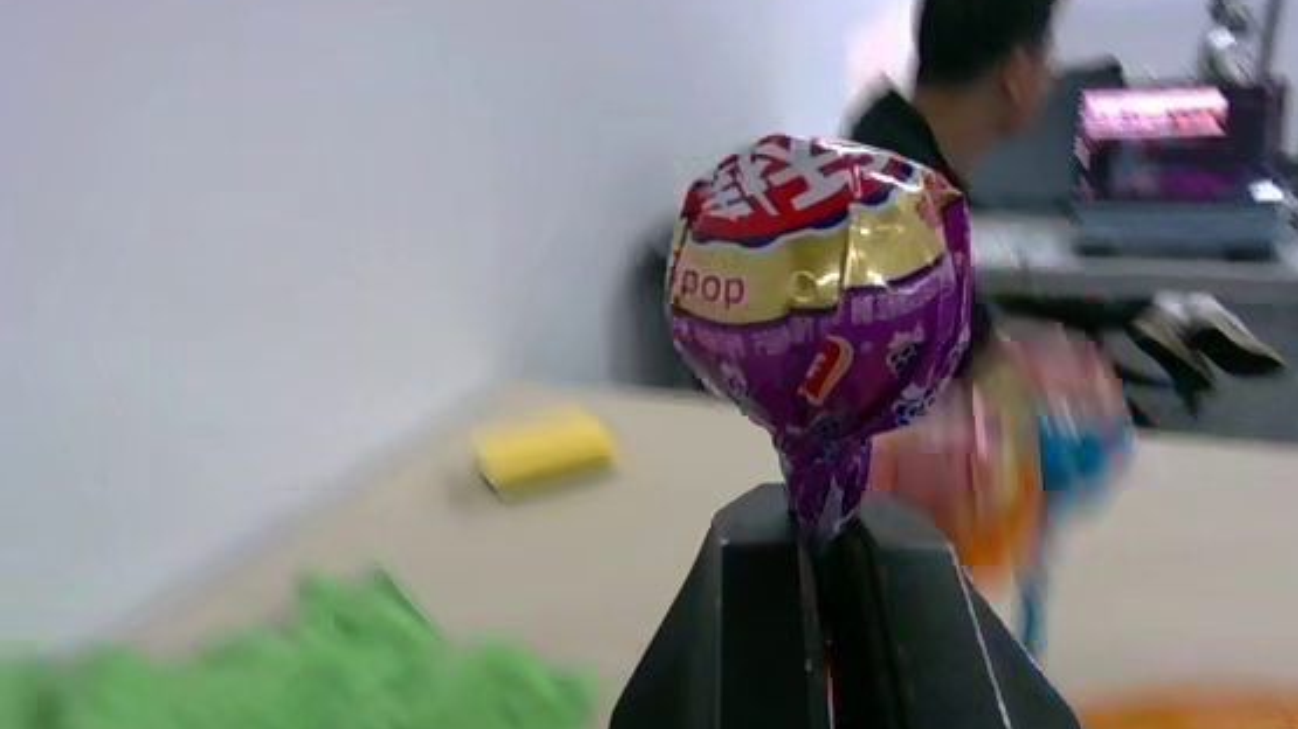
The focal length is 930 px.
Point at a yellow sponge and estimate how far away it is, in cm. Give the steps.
Location: (532, 452)
Edges: (481, 464), (608, 432)
Apparent size = sqrt((608 - 481)**2 + (464 - 432)**2) = 131 px
Physical size ~ 9.9 cm
Depth = focal length * physical size / apparent size = 930 * 9.9 / 131 = 70.3 cm
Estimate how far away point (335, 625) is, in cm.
52.5
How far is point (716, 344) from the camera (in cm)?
8.3
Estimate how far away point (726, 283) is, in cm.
8.2
